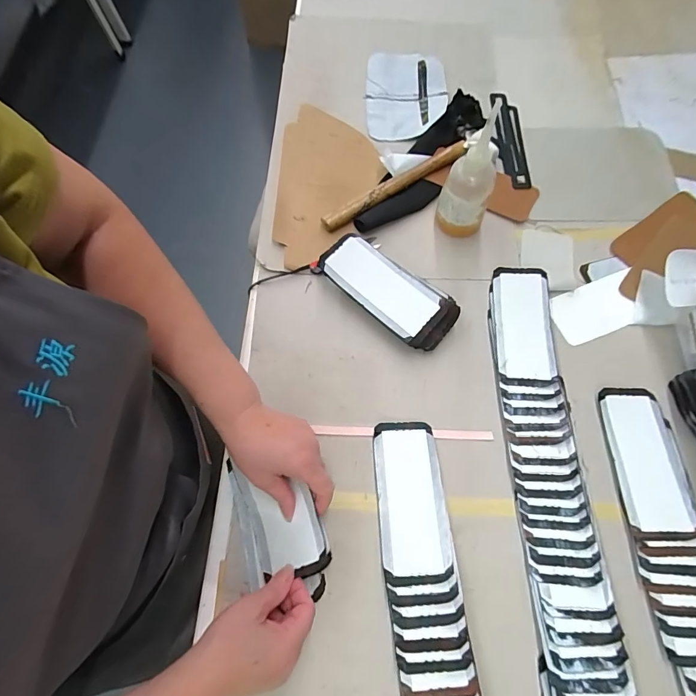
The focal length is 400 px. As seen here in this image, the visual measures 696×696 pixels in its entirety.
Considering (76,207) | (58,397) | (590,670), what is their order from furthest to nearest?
(590,670) → (76,207) → (58,397)

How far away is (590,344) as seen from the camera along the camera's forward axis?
0.510 metres

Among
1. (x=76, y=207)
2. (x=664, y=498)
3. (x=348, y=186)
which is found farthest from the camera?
(x=348, y=186)

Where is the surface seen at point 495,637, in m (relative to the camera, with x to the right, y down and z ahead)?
(0.146, 0.286, 0.389)

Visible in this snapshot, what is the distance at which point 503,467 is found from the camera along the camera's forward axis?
449 millimetres

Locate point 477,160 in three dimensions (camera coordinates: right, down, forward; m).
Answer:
(0.159, -0.229, 0.494)

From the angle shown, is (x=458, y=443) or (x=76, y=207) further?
(x=458, y=443)

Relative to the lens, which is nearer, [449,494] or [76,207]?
[76,207]

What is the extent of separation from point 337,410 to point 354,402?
2.4 centimetres

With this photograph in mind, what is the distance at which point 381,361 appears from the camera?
1.668 ft

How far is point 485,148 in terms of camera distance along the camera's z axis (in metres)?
0.482

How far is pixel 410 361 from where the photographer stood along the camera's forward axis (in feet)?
1.661

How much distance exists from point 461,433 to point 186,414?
0.311m

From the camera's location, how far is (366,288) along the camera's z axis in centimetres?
50.0

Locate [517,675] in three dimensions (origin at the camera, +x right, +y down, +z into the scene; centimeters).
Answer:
(16.3, 31.3, 37.6)

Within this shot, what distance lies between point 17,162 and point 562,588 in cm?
55.7

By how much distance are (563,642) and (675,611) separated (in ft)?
0.388

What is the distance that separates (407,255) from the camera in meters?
0.572

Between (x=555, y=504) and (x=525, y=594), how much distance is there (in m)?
0.096

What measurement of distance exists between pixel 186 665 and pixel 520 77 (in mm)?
1057

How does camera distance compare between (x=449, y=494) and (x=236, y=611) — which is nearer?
(x=236, y=611)

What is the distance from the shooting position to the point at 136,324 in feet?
0.846

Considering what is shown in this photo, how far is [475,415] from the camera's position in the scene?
475 mm
